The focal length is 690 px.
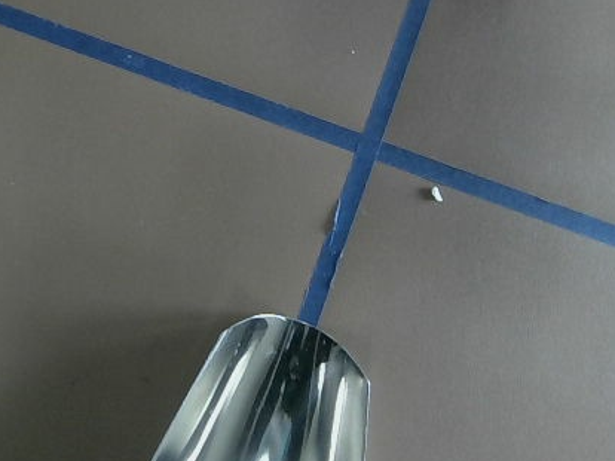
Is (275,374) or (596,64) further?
(596,64)

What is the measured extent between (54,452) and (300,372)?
0.118m

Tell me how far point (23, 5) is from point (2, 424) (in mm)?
196

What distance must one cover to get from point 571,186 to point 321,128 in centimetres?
12.5

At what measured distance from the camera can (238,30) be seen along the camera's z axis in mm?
327

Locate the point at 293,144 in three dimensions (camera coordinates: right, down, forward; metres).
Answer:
(-0.007, -0.041, 0.328)

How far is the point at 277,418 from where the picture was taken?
0.308 meters

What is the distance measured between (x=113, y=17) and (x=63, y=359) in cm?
16.3

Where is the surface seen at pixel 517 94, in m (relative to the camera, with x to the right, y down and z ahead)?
(0.103, -0.067, 0.339)

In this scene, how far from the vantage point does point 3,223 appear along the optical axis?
12.43 inches

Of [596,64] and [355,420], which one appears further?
[596,64]

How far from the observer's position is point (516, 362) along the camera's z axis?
0.336 m

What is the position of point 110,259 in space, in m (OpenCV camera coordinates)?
(-0.092, 0.014, 0.320)

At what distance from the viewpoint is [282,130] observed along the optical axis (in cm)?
32.8

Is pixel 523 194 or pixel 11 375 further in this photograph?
pixel 523 194

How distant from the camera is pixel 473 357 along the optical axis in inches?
13.15

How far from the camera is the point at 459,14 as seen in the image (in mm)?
337

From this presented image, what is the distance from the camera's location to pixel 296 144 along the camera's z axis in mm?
328

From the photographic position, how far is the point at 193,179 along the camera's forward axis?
1.062ft

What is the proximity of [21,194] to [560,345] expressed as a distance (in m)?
0.265

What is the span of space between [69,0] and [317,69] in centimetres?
12.4
